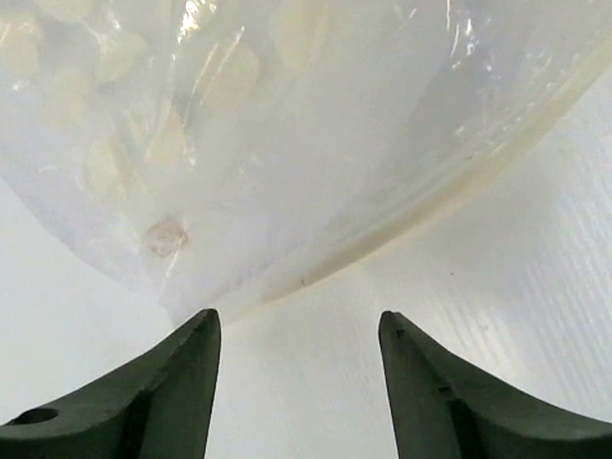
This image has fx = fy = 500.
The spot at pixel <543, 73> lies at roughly 17 centimetres from the camera.
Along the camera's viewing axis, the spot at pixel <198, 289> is 25 centimetres out.
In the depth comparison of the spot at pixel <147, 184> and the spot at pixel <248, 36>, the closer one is the spot at pixel <248, 36>.
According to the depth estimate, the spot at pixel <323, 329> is 22 centimetres from the camera.
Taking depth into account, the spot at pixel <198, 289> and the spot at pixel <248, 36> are 12 centimetres apart.
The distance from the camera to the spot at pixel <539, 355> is 18 centimetres.
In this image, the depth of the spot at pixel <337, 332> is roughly 22 centimetres.
